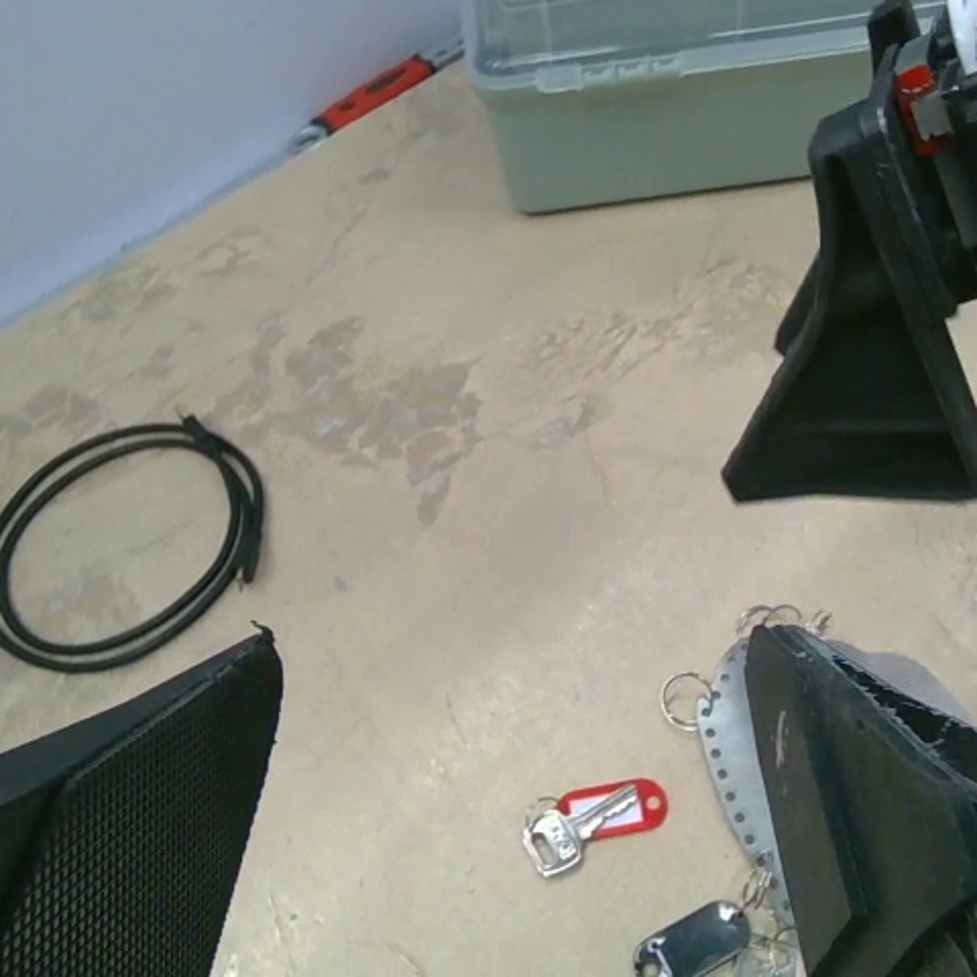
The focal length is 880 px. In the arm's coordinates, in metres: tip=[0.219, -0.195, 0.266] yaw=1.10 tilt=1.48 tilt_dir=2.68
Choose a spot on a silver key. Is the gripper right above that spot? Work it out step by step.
Silver key: pixel (556, 835)
Going straight down, the gripper lands at: (608, 929)
Gap right in the image ≈ -0.021 m
Gap up in the image ≈ 0.037 m
Image right, in the arm's axes = (cos(yaw), sin(yaw)) = (cos(1.10), sin(1.10)) = (0.454, 0.891)
Image up, in the arm's axes = (-sin(yaw), cos(yaw)) = (-0.891, 0.454)
Move = gap right × image right + gap up × image up = -0.021 × (0.454, 0.891) + 0.037 × (-0.891, 0.454) = (-0.043, -0.002) m
Target = tip + move = (0.219, -0.195) + (-0.043, -0.002) = (0.176, -0.197) m
Distance to move = √((-0.043)² + (-0.002)²) = 0.043 m
Lined up (within 0.02 m)? 0.043 ≥ 0.02, so no
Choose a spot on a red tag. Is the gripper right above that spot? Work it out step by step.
Red tag: pixel (640, 819)
Going straight down, the gripper lands at: (608, 929)
Gap right in the image ≈ 0.014 m
Gap up in the image ≈ 0.043 m
Image right, in the arm's axes = (cos(yaw), sin(yaw)) = (cos(1.10), sin(1.10)) = (0.454, 0.891)
Image up, in the arm's axes = (-sin(yaw), cos(yaw)) = (-0.891, 0.454)
Move = gap right × image right + gap up × image up = 0.014 × (0.454, 0.891) + 0.043 × (-0.891, 0.454) = (-0.032, 0.032) m
Target = tip + move = (0.219, -0.195) + (-0.032, 0.032) = (0.187, -0.163) m
Distance to move = √((-0.032)² + 0.032²) = 0.045 m
Lined up (within 0.02 m)? 0.045 ≥ 0.02, so no
